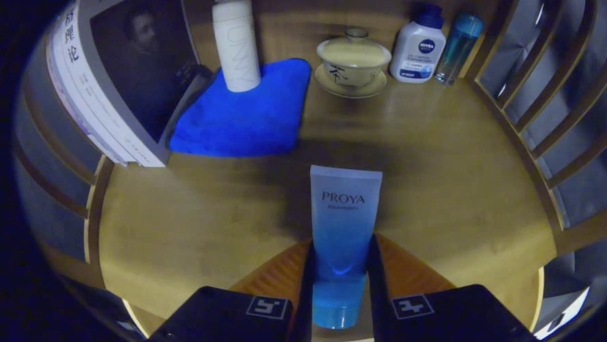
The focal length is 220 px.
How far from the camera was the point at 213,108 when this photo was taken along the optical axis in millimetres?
211

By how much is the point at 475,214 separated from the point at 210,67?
0.361 m

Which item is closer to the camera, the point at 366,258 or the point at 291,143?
the point at 366,258

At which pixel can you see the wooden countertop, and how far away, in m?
(450, 176), 0.173 m

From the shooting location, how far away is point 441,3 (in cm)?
14.9

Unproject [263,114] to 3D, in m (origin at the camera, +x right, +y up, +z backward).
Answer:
(-0.040, 0.061, -0.205)

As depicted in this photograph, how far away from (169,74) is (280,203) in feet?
0.633

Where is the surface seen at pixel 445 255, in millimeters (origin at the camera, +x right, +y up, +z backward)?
(107, -81, -137)

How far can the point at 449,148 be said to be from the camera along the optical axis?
19.1 centimetres

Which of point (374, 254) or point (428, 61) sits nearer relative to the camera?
point (374, 254)

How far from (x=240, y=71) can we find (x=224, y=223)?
0.172m

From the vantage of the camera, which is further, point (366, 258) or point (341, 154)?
point (341, 154)

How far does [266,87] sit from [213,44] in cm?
10.7

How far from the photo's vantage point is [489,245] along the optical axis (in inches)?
5.28

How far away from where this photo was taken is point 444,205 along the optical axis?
0.525 ft

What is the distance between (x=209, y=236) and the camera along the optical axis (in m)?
0.155

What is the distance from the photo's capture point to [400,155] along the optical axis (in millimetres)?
188

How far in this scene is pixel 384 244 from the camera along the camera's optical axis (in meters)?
0.119

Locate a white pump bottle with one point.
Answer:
(235,32)
